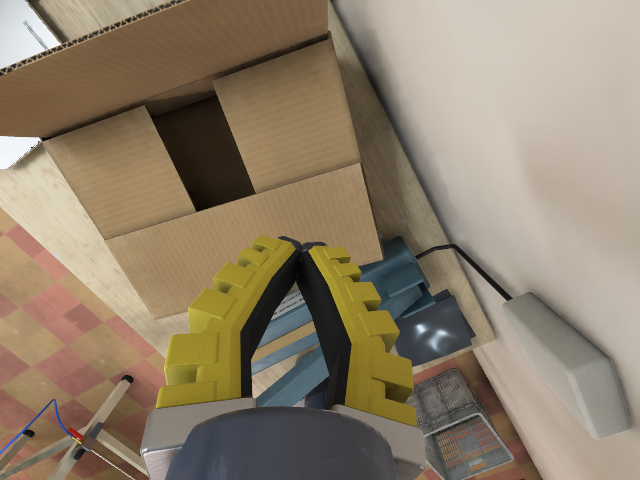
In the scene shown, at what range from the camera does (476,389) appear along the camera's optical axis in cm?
188.2

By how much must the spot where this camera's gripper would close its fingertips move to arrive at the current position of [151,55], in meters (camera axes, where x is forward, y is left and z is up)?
(0.107, 0.122, 0.160)

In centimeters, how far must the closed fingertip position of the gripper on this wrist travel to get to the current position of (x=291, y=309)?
39.6

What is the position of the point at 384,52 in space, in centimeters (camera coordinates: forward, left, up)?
(30.4, -6.7, 19.4)

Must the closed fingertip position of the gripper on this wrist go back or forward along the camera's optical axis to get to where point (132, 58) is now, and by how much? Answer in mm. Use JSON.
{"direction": "forward", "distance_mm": 103}

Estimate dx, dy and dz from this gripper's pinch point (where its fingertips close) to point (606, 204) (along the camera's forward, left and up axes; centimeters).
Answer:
(0.9, -13.6, 3.2)

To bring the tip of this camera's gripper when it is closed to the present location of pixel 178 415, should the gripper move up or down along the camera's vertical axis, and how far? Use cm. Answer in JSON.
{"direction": "down", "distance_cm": 2.0}

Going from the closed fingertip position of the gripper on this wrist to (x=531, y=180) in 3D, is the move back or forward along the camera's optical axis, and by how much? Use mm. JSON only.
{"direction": "forward", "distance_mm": 55}

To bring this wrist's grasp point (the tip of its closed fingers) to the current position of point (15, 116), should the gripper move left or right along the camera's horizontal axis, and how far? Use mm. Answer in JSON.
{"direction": "left", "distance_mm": 259}

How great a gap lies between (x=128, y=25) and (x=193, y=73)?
0.109 metres

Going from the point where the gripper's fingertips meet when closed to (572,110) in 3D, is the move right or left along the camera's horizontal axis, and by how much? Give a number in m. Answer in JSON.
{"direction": "right", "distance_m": 0.112}

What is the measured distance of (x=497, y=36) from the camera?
0.137 m

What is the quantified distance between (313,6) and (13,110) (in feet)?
0.863

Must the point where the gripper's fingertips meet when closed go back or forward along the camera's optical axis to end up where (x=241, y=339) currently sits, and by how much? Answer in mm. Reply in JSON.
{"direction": "back", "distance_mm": 39}

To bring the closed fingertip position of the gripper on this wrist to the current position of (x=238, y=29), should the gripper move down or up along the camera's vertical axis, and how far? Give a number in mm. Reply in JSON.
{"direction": "up", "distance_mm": 181}

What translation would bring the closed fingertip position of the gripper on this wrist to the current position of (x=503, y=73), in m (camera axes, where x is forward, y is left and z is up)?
(0.026, -0.101, 0.100)

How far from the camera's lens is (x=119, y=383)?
179.3 centimetres

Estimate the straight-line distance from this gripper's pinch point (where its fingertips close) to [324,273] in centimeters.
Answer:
1.5

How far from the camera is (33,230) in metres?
0.512
